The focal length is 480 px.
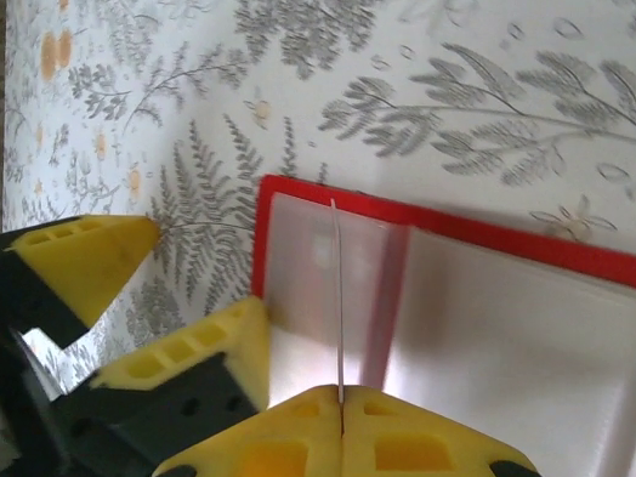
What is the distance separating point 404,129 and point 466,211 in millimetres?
34

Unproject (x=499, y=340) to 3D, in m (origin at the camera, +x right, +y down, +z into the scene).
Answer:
(0.049, 0.028, 0.127)

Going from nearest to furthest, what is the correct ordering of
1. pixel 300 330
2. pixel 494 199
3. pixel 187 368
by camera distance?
pixel 494 199
pixel 187 368
pixel 300 330

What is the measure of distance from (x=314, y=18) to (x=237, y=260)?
10.6cm

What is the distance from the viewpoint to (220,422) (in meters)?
0.16

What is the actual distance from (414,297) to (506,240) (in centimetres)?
3.4

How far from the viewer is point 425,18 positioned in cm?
14.0

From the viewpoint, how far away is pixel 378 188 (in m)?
0.16

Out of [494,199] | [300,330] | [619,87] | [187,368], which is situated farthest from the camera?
[300,330]

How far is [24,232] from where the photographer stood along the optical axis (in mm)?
231

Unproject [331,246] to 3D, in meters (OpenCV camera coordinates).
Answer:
(0.005, 0.003, 0.165)

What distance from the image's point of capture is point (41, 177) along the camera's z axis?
418mm

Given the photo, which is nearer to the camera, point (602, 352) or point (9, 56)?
point (602, 352)

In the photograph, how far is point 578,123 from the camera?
0.365ft

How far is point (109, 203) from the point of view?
0.31 m

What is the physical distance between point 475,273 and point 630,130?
0.05 metres

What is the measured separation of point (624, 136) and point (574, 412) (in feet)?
0.21

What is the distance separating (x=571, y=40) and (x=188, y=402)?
0.15 metres

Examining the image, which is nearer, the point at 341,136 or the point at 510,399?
the point at 510,399

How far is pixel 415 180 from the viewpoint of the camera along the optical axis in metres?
0.14

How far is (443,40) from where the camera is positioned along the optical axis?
5.35 inches

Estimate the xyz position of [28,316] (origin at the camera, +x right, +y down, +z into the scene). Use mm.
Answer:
(-136, 36, 226)

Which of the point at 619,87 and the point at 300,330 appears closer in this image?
the point at 619,87
